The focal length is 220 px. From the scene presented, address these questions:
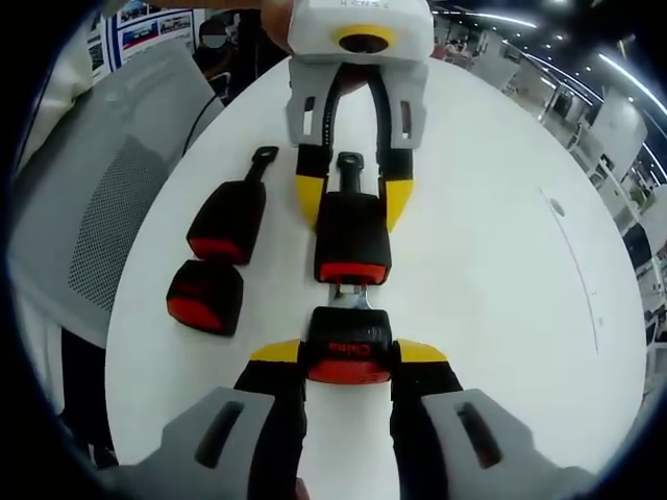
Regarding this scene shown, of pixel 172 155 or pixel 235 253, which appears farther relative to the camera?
pixel 172 155

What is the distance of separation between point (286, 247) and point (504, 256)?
0.730 ft

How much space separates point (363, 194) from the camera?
17.5 centimetres

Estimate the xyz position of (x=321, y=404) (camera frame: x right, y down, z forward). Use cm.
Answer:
(-1.1, 10.1, 11.4)

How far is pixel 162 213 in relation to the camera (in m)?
0.182

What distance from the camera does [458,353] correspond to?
5.36 inches

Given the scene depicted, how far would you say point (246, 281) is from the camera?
0.155 metres

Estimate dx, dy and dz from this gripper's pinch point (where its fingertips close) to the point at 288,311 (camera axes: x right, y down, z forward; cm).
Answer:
(-3.9, -1.6, 2.1)

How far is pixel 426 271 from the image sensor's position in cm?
17.3

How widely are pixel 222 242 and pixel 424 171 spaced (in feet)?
0.727

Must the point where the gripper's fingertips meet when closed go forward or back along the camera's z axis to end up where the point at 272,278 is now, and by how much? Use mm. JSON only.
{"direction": "forward", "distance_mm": 33}

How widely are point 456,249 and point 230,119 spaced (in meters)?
0.368

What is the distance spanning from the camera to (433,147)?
10.27 inches

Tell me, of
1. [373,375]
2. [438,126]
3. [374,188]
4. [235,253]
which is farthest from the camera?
[438,126]

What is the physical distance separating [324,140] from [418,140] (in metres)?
0.066

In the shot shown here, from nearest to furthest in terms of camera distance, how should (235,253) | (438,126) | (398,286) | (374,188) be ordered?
(235,253)
(398,286)
(374,188)
(438,126)

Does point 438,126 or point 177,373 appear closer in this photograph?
point 177,373

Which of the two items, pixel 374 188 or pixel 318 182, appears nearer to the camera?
pixel 318 182

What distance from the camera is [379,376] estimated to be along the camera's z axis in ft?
0.347

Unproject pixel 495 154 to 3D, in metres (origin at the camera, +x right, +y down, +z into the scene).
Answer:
(0.266, -0.156, 0.279)

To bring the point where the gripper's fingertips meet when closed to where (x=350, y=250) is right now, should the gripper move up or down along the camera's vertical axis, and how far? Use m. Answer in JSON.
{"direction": "up", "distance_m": 0.059}

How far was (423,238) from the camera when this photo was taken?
0.623ft

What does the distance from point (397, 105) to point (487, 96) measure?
0.710 metres

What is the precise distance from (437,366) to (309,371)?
0.222ft

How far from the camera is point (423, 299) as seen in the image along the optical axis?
6.26 inches

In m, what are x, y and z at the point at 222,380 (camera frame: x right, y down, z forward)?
(-0.078, 0.091, 0.113)

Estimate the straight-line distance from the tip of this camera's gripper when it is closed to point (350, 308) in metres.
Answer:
0.025
